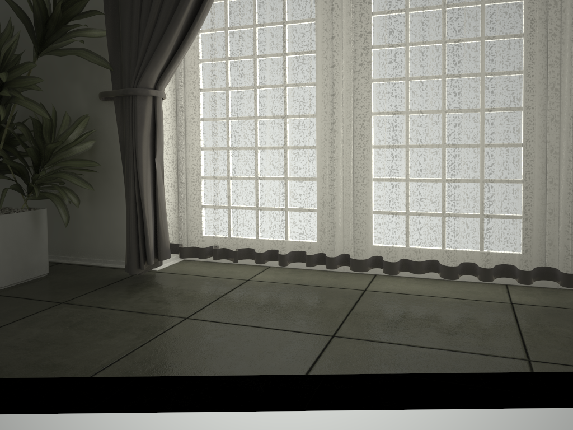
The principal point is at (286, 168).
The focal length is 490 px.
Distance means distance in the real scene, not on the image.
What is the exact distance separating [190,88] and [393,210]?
118 cm

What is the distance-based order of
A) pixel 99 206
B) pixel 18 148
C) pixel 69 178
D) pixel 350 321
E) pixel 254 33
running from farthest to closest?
pixel 18 148 > pixel 99 206 > pixel 69 178 > pixel 254 33 > pixel 350 321

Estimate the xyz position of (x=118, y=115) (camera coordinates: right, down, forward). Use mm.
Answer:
(-867, -272, 2556)

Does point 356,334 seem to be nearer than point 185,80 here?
Yes

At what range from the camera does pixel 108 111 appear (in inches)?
109

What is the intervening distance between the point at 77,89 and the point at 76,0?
2.18 ft

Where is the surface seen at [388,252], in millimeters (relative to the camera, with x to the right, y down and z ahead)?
(447, 367, 2162)

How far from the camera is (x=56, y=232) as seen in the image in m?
2.94

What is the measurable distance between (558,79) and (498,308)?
96 centimetres

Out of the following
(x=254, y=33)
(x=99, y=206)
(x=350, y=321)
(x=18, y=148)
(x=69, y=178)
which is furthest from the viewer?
(x=18, y=148)

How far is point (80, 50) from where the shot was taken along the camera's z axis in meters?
2.47

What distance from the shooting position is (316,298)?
216cm

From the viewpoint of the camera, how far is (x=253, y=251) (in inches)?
97.1

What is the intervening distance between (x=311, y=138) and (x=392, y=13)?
0.65m

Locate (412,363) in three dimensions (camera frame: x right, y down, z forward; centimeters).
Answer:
(38, 59, 149)

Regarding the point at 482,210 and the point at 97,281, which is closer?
the point at 482,210

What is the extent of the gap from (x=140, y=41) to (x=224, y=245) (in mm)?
1073

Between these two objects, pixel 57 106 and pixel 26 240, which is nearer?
pixel 26 240

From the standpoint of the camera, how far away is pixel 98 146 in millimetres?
2808

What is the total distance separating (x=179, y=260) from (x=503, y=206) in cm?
179

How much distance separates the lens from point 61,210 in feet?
8.38

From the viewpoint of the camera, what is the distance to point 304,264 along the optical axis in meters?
2.67

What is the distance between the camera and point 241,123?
2439 millimetres
